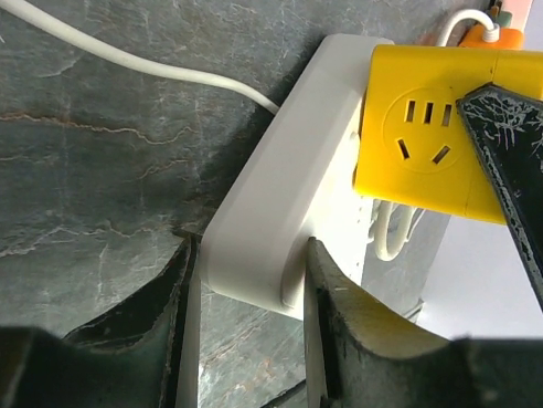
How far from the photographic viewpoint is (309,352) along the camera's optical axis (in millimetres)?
126

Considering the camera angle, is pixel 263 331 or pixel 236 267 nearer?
pixel 236 267

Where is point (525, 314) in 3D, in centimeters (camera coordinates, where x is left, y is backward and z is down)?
(-41.7, -71.5, 18.1)

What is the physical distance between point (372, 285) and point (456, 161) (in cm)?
30.8

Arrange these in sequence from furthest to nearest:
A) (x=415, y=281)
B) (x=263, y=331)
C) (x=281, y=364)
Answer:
(x=415, y=281), (x=281, y=364), (x=263, y=331)

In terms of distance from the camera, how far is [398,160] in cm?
16.5

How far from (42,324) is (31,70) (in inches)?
2.88

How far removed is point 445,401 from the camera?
43 millimetres

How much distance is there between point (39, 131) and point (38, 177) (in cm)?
1.2

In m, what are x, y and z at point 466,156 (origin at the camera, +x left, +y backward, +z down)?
(-0.067, -0.151, -0.017)

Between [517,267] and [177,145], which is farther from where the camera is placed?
[517,267]

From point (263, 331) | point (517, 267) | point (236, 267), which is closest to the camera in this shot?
point (236, 267)

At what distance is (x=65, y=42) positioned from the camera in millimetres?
103

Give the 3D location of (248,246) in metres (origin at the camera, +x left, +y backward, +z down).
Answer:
(0.007, -0.134, 0.013)

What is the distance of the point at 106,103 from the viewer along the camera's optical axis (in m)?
0.118

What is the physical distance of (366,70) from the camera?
0.567 feet

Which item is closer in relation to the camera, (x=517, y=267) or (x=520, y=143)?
(x=520, y=143)

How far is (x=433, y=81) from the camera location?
0.151m

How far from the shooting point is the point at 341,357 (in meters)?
0.079

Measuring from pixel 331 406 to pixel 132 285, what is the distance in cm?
8.9

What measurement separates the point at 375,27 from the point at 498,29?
201 mm

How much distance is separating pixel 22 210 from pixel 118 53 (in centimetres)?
4.9

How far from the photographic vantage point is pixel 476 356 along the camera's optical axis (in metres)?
0.038
